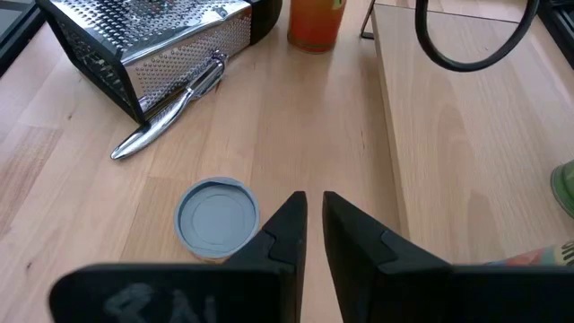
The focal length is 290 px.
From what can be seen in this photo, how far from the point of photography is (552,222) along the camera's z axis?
0.762 ft

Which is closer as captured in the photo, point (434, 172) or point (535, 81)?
point (434, 172)

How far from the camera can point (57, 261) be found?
22.5cm

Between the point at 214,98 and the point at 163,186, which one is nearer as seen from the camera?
the point at 163,186

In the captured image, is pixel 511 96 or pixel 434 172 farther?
pixel 511 96

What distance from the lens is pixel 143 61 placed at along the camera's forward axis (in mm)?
255

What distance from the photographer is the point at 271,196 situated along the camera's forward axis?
0.271 m

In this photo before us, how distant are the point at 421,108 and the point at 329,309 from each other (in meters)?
0.201

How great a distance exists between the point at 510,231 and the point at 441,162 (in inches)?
2.81

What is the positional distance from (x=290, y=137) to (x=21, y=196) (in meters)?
0.245

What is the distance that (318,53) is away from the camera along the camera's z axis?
0.381 m

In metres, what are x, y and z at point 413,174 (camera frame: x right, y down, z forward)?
(0.106, 0.010, 0.243)

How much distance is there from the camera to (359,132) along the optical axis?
1.051 ft

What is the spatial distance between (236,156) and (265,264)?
237 mm

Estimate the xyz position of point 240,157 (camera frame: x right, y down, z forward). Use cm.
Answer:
(-4.4, -0.5, 29.0)

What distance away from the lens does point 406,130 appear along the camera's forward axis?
26.6cm

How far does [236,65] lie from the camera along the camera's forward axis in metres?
0.355

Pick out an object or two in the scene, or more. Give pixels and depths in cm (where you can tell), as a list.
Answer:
- blue-grey-topped can [215, 218]: 22.9 cm
- black cable [463, 66]
- shelf [448, 135]: 26.8 cm
